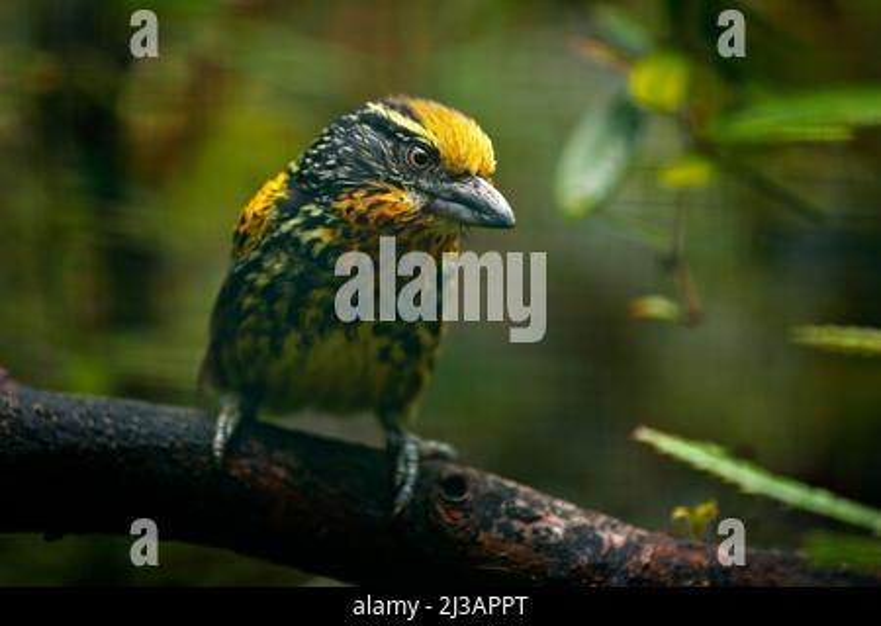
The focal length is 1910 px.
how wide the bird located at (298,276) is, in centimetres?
About 6.0 centimetres across.
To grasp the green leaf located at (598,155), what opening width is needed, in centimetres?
The green leaf located at (598,155): about 1.8 centimetres.
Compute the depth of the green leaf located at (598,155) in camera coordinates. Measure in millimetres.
The green leaf located at (598,155) sits about 525 millimetres away.
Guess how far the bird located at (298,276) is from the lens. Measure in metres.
0.496 metres, roughly.
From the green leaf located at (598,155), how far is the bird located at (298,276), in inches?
Just about 3.6 inches.
